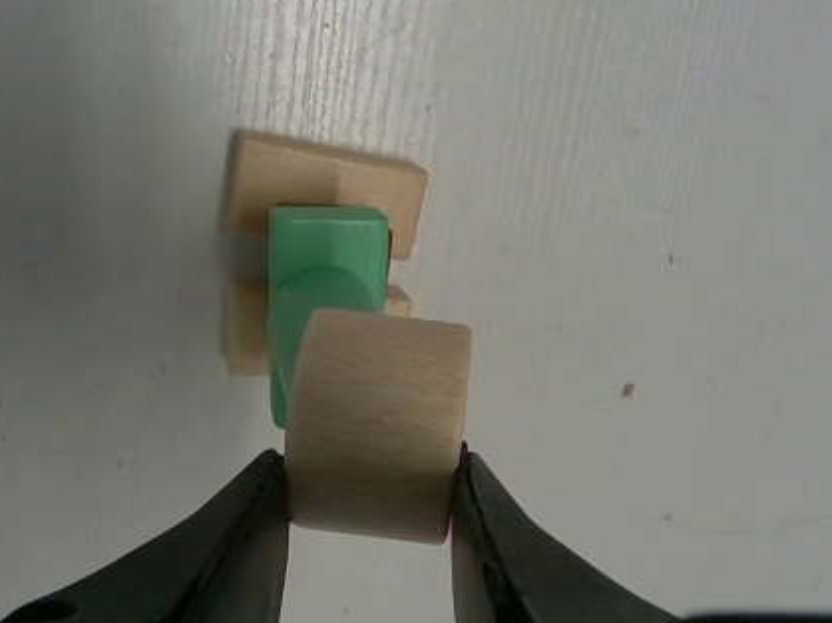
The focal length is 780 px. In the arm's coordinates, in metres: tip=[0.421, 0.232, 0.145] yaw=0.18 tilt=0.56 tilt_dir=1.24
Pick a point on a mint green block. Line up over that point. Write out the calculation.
Mint green block: at (327, 249)
Going straight down, the gripper lands at: (371, 466)
Gap right in the picture ≈ 0.007 m, after correcting for the viewing angle (in raw pixels, the point is left of the landing spot)
Gap up in the picture ≈ 0.025 m
Picture right, in the arm's axes = (cos(yaw), sin(yaw)) = (cos(0.18), sin(0.18)) = (0.984, 0.179)
Picture up, in the arm's axes = (-sin(yaw), cos(yaw)) = (-0.179, 0.984)
Move = gap right × picture right + gap up × picture up = 0.007 × (0.984, 0.179) + 0.025 × (-0.179, 0.984) = (0.002, 0.026) m
New position = tip + move = (0.421, 0.232) + (0.002, 0.026) = (0.423, 0.258) m
Length of the move = √(0.002² + 0.026²) = 0.026 m
Already lined up (within 0.02 m)? 0.026 ≥ 0.02, so no
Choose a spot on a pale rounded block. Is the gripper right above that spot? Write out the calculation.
Pale rounded block: at (379, 379)
Going straight down, the gripper lands at: (371, 466)
Gap right in the picture ≈ 0.000 m
Gap up in the picture ≈ 0.020 m
Picture right, in the arm's axes = (cos(yaw), sin(yaw)) = (cos(0.18), sin(0.18)) = (0.984, 0.179)
Picture up, in the arm's axes = (-sin(yaw), cos(yaw)) = (-0.179, 0.984)
Move = gap right × picture right + gap up × picture up = 0.000 × (0.984, 0.179) + 0.020 × (-0.179, 0.984) = (-0.004, 0.020) m
New position = tip + move = (0.421, 0.232) + (-0.004, 0.020) = (0.417, 0.252) m
Length of the move = √((-0.004)² + 0.020²) = 0.02040 m
Lined up (within 0.02 m)? 0.02040 ≥ 0.02, so no
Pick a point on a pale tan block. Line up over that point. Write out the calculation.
Pale tan block: at (277, 170)
Going straight down, the gripper lands at: (371, 466)
Gap right in the picture ≈ 0.001 m
Gap up in the picture ≈ 0.040 m
Picture right, in the arm's axes = (cos(yaw), sin(yaw)) = (cos(0.18), sin(0.18)) = (0.984, 0.179)
Picture up, in the arm's axes = (-sin(yaw), cos(yaw)) = (-0.179, 0.984)
Move = gap right × picture right + gap up × picture up = 0.001 × (0.984, 0.179) + 0.040 × (-0.179, 0.984) = (-0.006, 0.040) m
New position = tip + move = (0.421, 0.232) + (-0.006, 0.040) = (0.415, 0.272) m
Length of the move = √((-0.006)² + 0.040²) = 0.040 m
Already lined up (within 0.02 m)? 0.040 ≥ 0.02, so no
